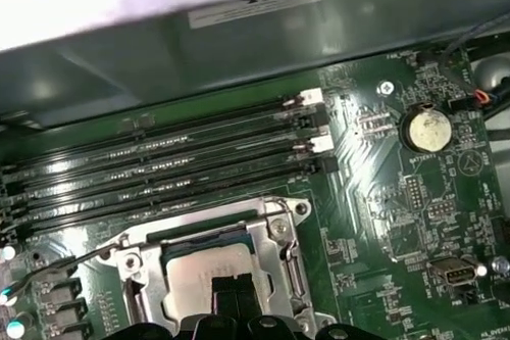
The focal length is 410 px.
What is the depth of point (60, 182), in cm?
18.7
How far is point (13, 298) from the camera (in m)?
0.179
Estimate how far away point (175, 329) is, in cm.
17.9
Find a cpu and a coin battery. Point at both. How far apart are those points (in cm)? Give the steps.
Cpu: at (201, 266), depth ≈ 18.1 cm
Coin battery: at (426, 129), depth ≈ 18.6 cm
Gap across the image ≈ 12.1 cm
Depth gap = 18.6 − 18.1 = 0.5 cm
Straight-line distance = √(gap across the image² + depth gap²) = √(12.1² + 0.5²) = 12.1 cm
